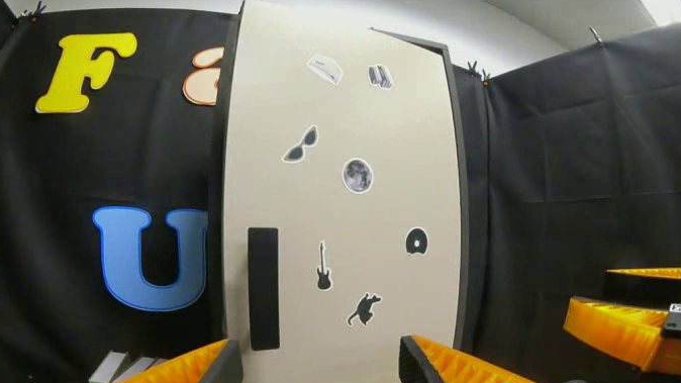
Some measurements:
Operator: please estimate depth for pixel (420,228)
In millimetres, please.
Robot: 448
Operator: please estimate depth for pixel (151,323)
In millimetres, please.
Robot: 674
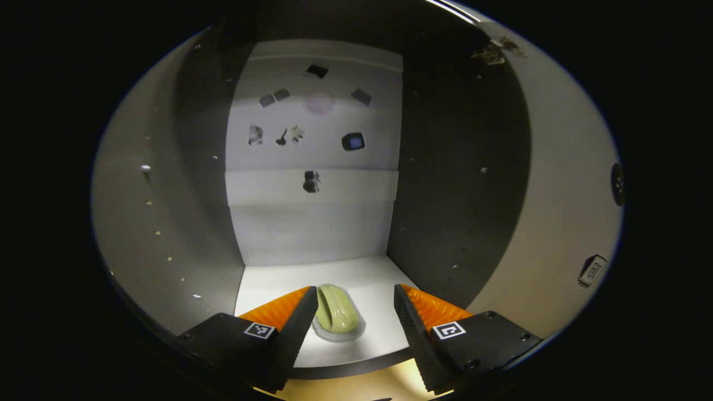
Operator: please estimate depth for pixel (393,235)
In millimetres, please.
Robot: 429
Operator: please estimate depth for pixel (423,225)
In millimetres, please.
Robot: 322
